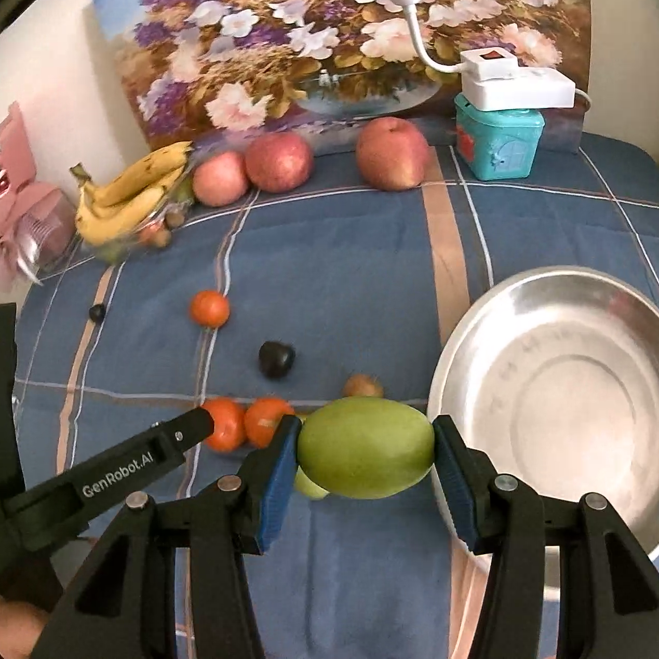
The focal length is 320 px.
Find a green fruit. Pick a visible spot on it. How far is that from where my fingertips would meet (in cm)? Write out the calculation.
Where the fingertips would meet: pixel (366, 428), depth ≈ 12.9 cm
Green fruit: pixel (360, 446), depth ≈ 9.9 cm
Ahead = object depth - fingertip depth = 9.9 - 12.9 = -3.0 cm
Right of the fingertips ≈ -0.2 cm
Down from the fingertips ≈ -0.2 cm
Straight-line distance = √(ahead² + right² + down²) = √((-3.0)² + (-0.2)² + (-0.2)²) = 3.0 cm
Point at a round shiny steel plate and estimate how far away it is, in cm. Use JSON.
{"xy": [562, 374], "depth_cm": 20.6}
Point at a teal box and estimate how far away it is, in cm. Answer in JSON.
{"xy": [496, 142], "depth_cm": 25.0}
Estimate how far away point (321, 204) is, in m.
0.310
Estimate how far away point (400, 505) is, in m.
0.188
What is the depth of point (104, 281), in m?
0.338
